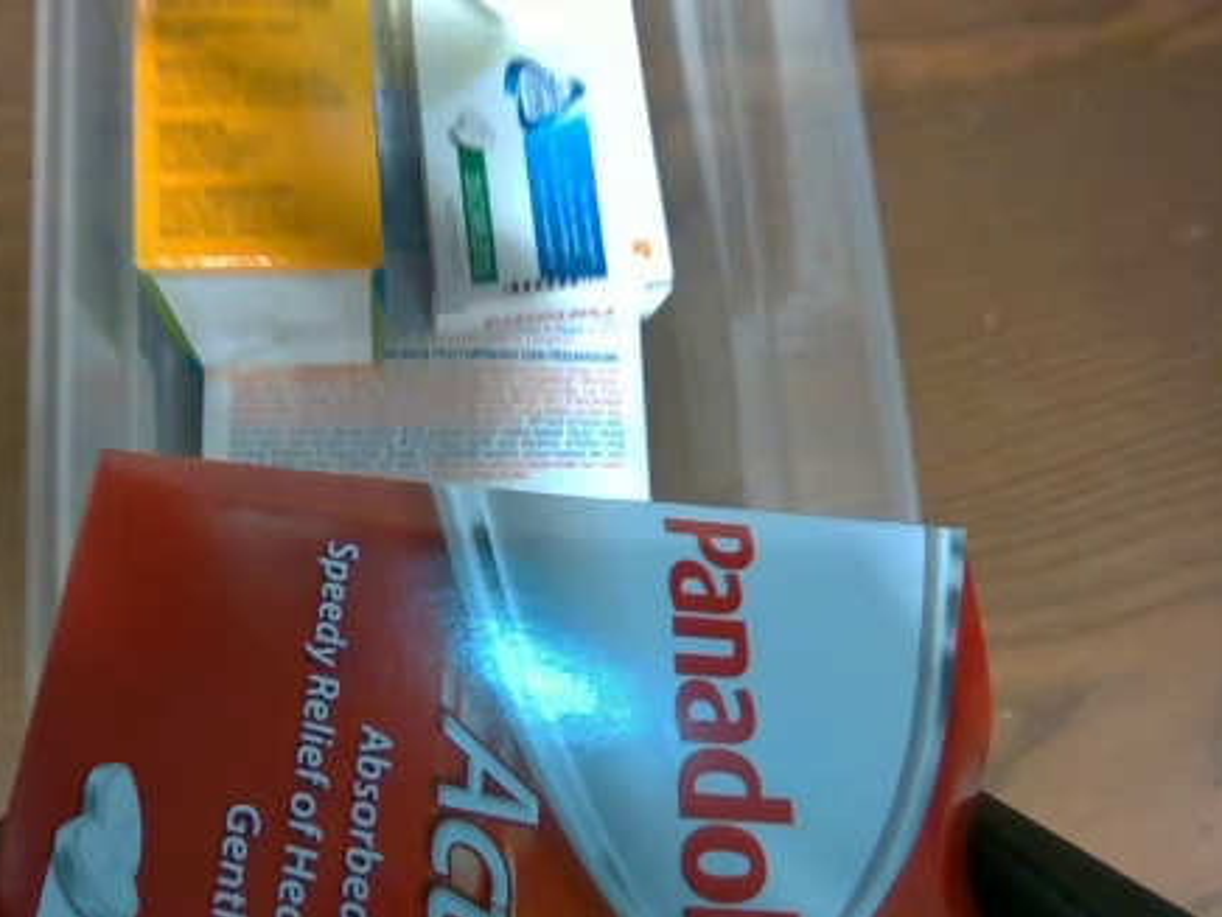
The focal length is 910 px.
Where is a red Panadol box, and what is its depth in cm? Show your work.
Location: (489, 747)
Endpoints: (32, 731), (987, 731)
Span in the image = 987 - 32 = 955 px
Actual span ≈ 7.9 cm
Distance from the camera = focal length * actual span / span in the image = 910 * 7.9 / 955 = 7.5 cm
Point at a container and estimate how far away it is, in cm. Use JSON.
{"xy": [774, 374], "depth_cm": 25.3}
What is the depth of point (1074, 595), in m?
0.26
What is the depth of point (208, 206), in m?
0.15
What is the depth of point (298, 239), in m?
0.15
